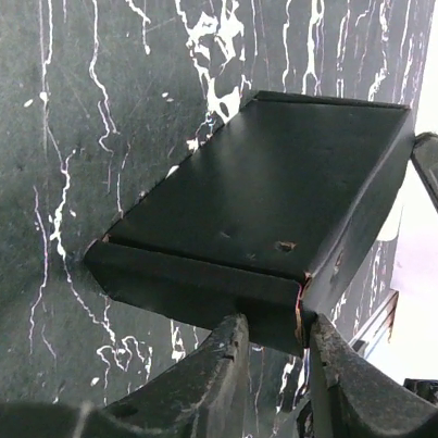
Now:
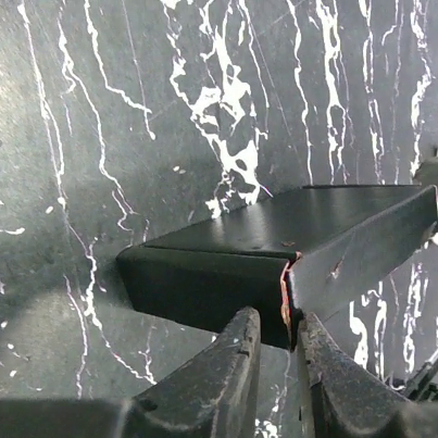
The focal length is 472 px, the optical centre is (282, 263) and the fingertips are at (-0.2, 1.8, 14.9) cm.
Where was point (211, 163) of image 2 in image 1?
[198, 99]
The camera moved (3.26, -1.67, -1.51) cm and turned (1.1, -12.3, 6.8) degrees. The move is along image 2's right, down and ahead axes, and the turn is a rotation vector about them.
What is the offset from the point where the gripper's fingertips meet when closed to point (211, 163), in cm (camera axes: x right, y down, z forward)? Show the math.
Match in image 1: (198, 99)
Lens distortion: small
With the camera's turn undone = (198, 99) rotated by (-1.1, 12.3, -6.8) degrees = (282, 117)
Shift in x = 282 - 211 = 71 px
Pixels from centre = 282 - 282 = 0 px
Depth = (focal length · move right - pixels from centre · move ahead) / shift = (472 · 3.26 - 0 · (-1.51)) / 71 = (1538.72 - 0) / 71 = 1538.72 / 71 = 21.7 cm
Right of the camera = (x - centre x) · depth / focal length = (211 - 282) · 21.7 / 472 = -3.3 cm
Down from the camera = (y - centre y) · depth / focal length = (163 - 263) · 21.7 / 472 = -4.6 cm
From the fingertips = (right, down, depth) - fingertips = (-3.3, -4.6, 21.7) - (-0.2, 1.8, 14.9) = (-3.1, -6.4, 6.8) cm
Would closing now pinch that exact spot? no
